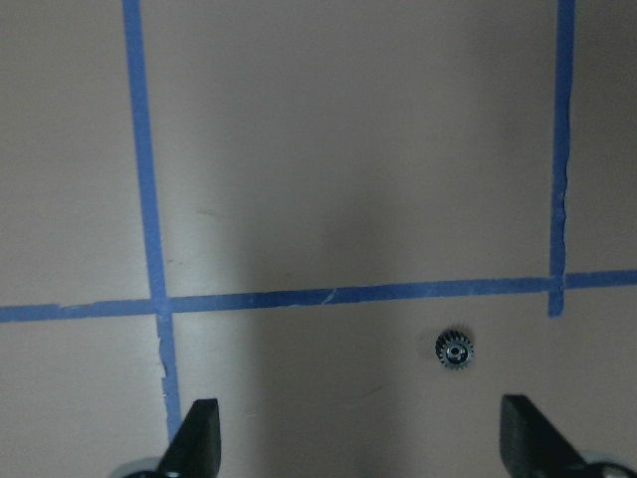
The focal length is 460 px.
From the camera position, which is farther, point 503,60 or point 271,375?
point 271,375

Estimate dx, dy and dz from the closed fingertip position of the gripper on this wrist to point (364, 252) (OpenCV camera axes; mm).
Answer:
(14, -50, 119)

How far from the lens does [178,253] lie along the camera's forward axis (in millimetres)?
279

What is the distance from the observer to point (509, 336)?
11.29 inches

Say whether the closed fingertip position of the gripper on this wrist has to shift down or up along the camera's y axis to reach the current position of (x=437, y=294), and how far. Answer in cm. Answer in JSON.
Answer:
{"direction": "up", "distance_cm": 2.5}

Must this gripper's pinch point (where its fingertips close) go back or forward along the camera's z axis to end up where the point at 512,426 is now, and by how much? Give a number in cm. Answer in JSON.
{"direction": "back", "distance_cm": 2.4}

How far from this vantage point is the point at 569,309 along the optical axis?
28.4 cm

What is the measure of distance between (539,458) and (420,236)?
169mm

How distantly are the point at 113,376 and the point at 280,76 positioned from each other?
0.21 m

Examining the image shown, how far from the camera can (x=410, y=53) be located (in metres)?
0.26

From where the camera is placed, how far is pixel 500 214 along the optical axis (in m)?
0.28

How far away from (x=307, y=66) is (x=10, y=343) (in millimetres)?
250

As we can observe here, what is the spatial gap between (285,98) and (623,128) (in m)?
0.20

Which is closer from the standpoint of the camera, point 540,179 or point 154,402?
point 540,179

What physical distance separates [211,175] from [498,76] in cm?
17.4

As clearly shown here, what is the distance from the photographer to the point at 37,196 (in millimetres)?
275

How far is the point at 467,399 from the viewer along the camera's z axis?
0.29 meters

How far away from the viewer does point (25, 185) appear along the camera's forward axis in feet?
0.90

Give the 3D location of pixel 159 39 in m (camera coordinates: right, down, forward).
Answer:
(-0.091, -0.114, 0.260)

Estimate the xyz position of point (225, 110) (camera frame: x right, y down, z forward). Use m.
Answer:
(-0.055, -0.075, 0.266)

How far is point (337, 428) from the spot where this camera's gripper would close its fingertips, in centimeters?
15.1

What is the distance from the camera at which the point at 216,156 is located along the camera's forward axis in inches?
10.63

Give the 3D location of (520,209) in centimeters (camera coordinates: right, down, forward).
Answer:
(11.8, -1.9, 27.4)

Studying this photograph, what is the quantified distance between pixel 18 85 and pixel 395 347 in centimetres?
27.1

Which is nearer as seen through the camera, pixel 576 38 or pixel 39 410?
pixel 576 38
